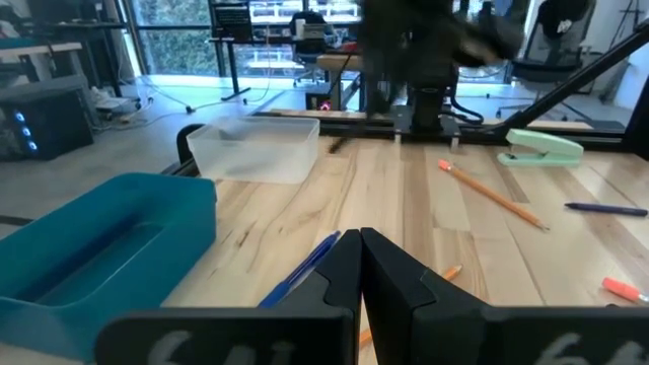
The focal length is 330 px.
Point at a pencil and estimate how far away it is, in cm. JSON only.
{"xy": [444, 165], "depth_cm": 52.8}
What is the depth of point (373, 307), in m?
0.09
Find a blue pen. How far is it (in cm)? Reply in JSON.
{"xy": [627, 211], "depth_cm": 40.6}
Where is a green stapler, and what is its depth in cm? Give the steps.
Position in the image: (560, 151)
Endpoints: (541, 133), (541, 165)
Size in the image = 165 - 133 = 32 px
Physical size ~ 5.3 cm
Depth = focal length * physical size / size in the image = 330 * 5.3 / 32 = 54.7 cm
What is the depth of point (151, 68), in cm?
450.7
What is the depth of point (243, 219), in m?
0.41
